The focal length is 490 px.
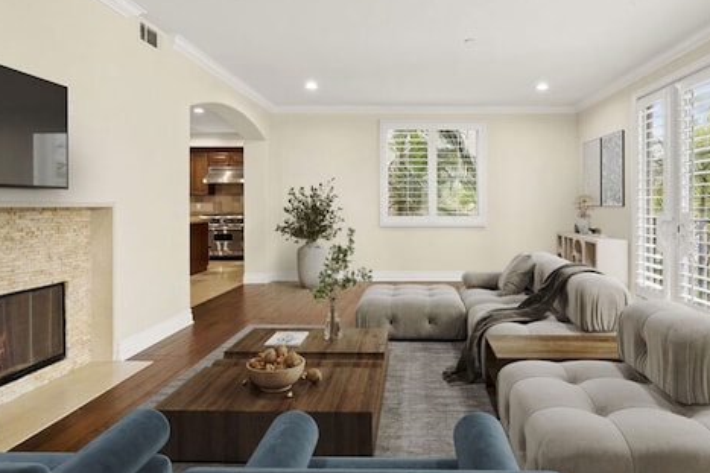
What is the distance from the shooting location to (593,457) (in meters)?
1.46

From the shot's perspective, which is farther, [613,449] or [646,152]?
[646,152]

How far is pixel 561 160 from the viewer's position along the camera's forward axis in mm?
7122

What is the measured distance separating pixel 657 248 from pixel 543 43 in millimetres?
2333

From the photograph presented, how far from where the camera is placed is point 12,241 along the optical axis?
126 inches

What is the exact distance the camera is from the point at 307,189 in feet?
24.5

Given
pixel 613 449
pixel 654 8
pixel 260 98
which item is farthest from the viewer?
pixel 260 98

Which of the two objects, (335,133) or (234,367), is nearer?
(234,367)

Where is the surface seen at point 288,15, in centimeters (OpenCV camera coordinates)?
(-52, -176, 386)

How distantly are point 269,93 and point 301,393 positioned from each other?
506 cm

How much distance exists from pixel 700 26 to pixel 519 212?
149 inches

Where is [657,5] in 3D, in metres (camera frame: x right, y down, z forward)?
(2.28, -1.75, 3.39)

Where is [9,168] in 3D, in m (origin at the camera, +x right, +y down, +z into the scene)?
(-1.87, -0.38, 2.86)

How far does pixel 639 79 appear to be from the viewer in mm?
5061

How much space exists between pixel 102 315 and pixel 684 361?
12.3ft

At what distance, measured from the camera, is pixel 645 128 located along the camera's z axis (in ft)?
16.2

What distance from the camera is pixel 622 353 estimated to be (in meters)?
2.19

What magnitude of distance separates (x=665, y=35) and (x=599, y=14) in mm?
941

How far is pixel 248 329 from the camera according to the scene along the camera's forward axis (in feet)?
15.8

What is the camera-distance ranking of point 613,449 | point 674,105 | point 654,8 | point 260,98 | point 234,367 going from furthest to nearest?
point 260,98, point 674,105, point 654,8, point 234,367, point 613,449

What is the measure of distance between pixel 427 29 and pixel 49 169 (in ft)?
9.63

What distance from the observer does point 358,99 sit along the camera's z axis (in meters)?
6.88

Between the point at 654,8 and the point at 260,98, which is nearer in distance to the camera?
the point at 654,8
